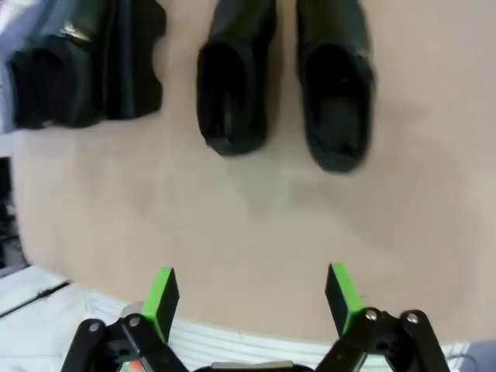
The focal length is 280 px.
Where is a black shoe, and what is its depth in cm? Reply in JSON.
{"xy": [233, 56], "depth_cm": 26.1}
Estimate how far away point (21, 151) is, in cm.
54.3
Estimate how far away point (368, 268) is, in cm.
33.7
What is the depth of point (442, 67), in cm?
26.8
